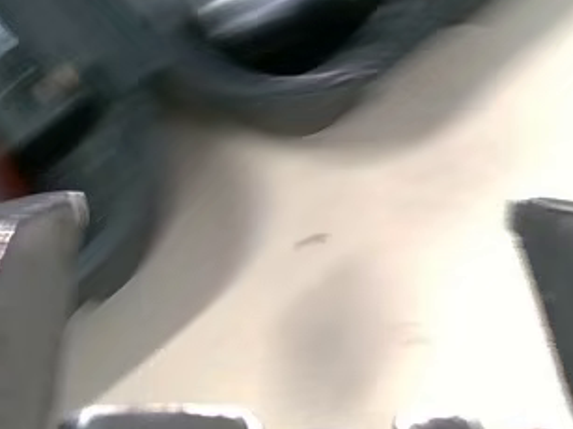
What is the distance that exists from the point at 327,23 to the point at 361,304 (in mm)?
59

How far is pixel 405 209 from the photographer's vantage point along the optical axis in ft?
0.533

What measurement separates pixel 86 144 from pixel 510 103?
3.67 inches

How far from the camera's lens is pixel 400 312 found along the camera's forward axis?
6.16 inches

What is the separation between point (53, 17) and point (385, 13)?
0.067m

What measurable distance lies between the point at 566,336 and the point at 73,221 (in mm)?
68

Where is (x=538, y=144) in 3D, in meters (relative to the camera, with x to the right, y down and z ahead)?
(0.054, -0.015, 0.162)

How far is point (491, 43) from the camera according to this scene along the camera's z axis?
17.1 centimetres

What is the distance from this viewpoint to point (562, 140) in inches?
6.36

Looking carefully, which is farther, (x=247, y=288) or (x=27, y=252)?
(x=247, y=288)

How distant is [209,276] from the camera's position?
0.166m

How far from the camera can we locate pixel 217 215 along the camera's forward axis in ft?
0.557

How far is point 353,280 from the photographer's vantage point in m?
0.160

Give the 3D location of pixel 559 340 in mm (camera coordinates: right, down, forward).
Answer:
(35, 16, 96)

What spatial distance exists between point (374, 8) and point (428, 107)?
0.112 ft

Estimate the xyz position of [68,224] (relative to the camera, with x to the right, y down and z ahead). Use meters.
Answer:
(-0.030, 0.001, 0.099)

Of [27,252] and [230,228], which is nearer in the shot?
[27,252]

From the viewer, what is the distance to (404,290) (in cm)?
15.8

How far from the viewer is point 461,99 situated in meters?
0.168

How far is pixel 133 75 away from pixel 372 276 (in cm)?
6.6

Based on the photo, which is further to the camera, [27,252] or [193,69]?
[193,69]
